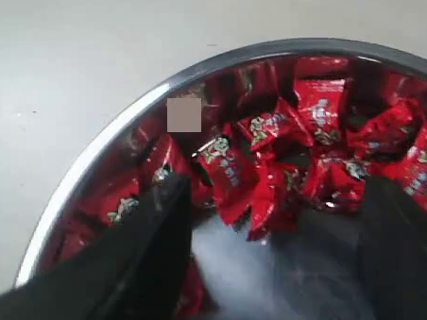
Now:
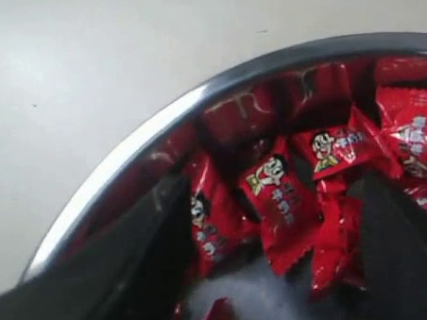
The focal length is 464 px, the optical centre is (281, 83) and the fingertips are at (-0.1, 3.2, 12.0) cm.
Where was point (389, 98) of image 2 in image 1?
[303, 87]
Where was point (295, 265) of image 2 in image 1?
[240, 217]
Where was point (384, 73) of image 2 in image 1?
[301, 69]
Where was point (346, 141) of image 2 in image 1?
[272, 120]
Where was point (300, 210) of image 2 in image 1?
[242, 174]
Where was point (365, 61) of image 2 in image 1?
[288, 61]
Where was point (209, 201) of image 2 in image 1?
[173, 170]
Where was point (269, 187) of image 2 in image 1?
[218, 158]
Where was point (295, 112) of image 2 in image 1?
[238, 104]
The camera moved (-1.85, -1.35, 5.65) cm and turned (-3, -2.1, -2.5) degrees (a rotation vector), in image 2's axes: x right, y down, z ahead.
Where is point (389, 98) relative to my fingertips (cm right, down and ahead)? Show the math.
Match in image 1: (303, 87)
Lens distortion: small
With the camera's turn undone = (303, 87) rotated by (3, 2.1, 2.5) degrees = (320, 64)
Disparity in x = 320 - 389 = -69 px
Pixels from centre = 320 - 281 = 39 px
Depth = (focal length · move right - pixels from centre · move ahead) / disparity = (464 · (-1.85) - 39 · 5.65) / (-69) = (-858.4 - 220.35) / (-69) = -1078.75 / (-69) = 15.6 cm
Right of the camera = (x - centre x) · depth / focal length = (389 - 281) · 15.6 / 464 = 3.6 cm
Down from the camera = (y - centre y) · depth / focal length = (98 - 83) · 15.6 / 464 = 0.5 cm
Offset = (right, down, depth) - fingertips = (3.6, 0.5, 15.6) - (-0.1, 3.2, 12.0) = (3.7, -2.7, 3.6) cm
Between the fingers? no
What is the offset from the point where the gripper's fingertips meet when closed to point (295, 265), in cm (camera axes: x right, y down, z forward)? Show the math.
Match in image 1: (240, 217)
Lens distortion: small
With the camera's turn undone = (240, 217) rotated by (3, 2.1, 2.5) degrees = (252, 189)
Disparity in y = 189 - 265 = -76 px
Pixels from centre = 189 - 83 = 106 px
Depth = (focal length · move down - pixels from centre · move ahead) / disparity = (464 · (-1.35) - 106 · 5.65) / (-76) = (-626.4 - 598.9) / (-76) = -1225.3 / (-76) = 16.1 cm
Right of the camera = (x - centre x) · depth / focal length = (295 - 281) · 16.1 / 464 = 0.5 cm
Down from the camera = (y - centre y) · depth / focal length = (265 - 83) · 16.1 / 464 = 6.3 cm
Offset = (right, down, depth) - fingertips = (0.5, 6.3, 16.1) - (-0.1, 3.2, 12.0) = (0.6, 3.1, 4.1) cm
Between the fingers? no
